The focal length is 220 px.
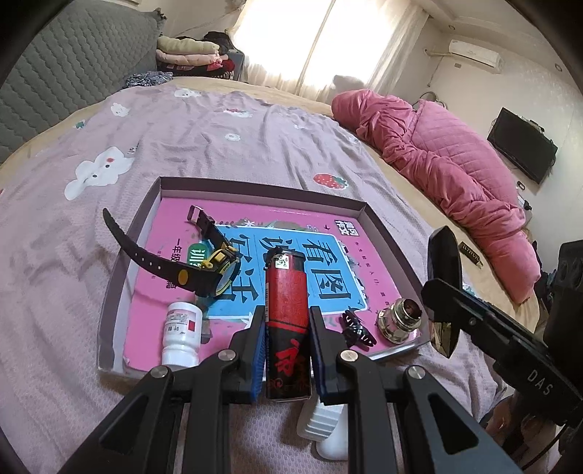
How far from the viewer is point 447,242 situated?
0.382ft

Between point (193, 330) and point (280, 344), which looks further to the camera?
point (193, 330)

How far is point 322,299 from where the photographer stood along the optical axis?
216mm

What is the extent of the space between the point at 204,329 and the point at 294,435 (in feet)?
0.363

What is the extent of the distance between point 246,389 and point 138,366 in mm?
108

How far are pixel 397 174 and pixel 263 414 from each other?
2.649 ft

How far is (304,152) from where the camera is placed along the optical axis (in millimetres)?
484

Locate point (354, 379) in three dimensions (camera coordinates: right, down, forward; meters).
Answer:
(0.023, 0.044, 0.068)

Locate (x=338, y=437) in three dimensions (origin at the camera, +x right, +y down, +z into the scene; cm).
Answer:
(3.7, 13.5, 12.3)

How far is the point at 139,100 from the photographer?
0.468 meters

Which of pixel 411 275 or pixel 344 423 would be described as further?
pixel 411 275

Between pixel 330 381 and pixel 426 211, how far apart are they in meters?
0.647

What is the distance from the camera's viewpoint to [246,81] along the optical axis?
1.988 m

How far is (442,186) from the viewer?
0.609 m

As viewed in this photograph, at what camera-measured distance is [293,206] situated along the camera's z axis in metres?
0.307

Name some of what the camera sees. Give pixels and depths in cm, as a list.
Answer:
- purple bedsheet (219, 146): 38.6 cm
- brass fitting (401, 321): 18.8 cm
- small black hair clip (355, 328): 18.5 cm
- red lighter (288, 317): 10.4 cm
- white pill bottle (180, 334): 12.6 cm
- shallow box tray (255, 188): 27.9 cm

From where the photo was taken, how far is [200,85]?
2.927 feet

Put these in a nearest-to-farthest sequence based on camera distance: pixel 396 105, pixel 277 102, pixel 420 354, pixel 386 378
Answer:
pixel 386 378
pixel 420 354
pixel 396 105
pixel 277 102
